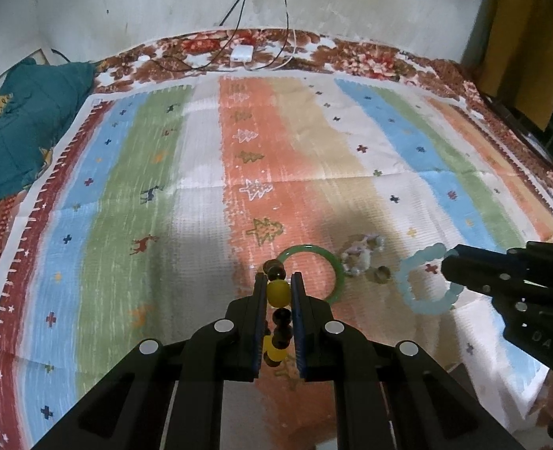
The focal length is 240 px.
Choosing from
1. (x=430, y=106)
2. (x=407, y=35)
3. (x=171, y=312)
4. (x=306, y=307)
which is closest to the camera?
(x=306, y=307)

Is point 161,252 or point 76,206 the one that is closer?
point 161,252

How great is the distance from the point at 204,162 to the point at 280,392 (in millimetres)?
307

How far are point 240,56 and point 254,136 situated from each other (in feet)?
1.537

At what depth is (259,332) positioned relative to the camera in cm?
7.8

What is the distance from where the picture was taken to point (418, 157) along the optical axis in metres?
0.393

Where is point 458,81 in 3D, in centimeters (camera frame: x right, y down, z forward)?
(83.4, -65.4, 73.2)

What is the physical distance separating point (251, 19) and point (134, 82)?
50.4cm

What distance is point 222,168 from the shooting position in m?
0.331

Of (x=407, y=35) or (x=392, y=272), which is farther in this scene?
(x=407, y=35)

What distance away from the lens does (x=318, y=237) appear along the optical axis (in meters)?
0.274

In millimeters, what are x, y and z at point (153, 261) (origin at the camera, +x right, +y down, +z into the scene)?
(-133, 40, 236)

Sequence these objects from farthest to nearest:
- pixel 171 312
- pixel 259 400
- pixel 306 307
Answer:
pixel 171 312 > pixel 259 400 > pixel 306 307

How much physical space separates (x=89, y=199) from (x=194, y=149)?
0.185 metres

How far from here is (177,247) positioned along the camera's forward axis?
25.0 cm

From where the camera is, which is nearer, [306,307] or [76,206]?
[306,307]

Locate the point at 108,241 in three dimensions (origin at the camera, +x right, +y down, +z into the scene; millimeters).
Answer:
(-205, 20, 244)

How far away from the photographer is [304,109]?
46.0 centimetres

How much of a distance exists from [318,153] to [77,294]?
0.390m

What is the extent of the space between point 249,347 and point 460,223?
1.252ft

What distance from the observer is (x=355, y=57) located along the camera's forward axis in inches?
27.53

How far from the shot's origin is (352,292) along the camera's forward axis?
0.235 m

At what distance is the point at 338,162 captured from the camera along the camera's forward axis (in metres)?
0.359
